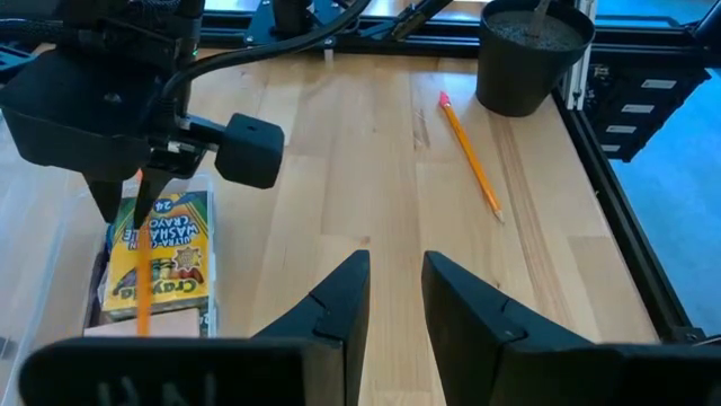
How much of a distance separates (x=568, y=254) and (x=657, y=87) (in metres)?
0.380

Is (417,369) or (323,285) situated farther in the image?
(417,369)

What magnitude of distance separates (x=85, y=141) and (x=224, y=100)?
31.6cm

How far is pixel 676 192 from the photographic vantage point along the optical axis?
1437 millimetres

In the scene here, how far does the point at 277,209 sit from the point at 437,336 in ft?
0.945

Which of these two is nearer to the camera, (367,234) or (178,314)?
(178,314)

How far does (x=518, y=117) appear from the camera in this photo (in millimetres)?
448

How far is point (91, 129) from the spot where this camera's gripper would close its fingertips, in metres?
0.146

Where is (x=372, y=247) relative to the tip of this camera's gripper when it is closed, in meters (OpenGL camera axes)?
(-0.002, -0.018, -0.224)

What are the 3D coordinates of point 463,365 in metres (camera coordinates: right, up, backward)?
(0.020, -0.031, -0.072)

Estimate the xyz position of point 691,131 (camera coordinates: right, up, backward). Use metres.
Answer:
(1.511, 0.346, -1.664)

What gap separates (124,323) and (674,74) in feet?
2.368

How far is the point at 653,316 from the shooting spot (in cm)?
30.2

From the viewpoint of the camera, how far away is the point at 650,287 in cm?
31.2

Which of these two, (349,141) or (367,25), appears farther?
(367,25)

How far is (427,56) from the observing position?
20.58 inches

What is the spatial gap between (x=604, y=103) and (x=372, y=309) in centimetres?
51.0

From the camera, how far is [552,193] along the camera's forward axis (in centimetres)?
37.8

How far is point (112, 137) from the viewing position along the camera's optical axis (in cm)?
15.8

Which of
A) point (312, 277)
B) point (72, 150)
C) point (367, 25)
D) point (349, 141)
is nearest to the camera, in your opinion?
point (72, 150)

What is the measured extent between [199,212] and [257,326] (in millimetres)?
104

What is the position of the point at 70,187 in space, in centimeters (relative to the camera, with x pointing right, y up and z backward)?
(-29.7, 1.9, -36.6)

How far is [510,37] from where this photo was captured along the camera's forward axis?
39.3cm

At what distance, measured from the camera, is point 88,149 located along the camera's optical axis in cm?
16.1

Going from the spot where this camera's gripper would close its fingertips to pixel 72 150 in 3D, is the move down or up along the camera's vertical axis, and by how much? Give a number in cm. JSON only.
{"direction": "up", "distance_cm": 4.4}

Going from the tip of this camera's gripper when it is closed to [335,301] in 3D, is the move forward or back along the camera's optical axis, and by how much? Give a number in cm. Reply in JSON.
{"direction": "back", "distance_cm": 3.6}

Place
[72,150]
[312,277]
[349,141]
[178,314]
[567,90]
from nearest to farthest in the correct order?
1. [72,150]
2. [178,314]
3. [312,277]
4. [349,141]
5. [567,90]
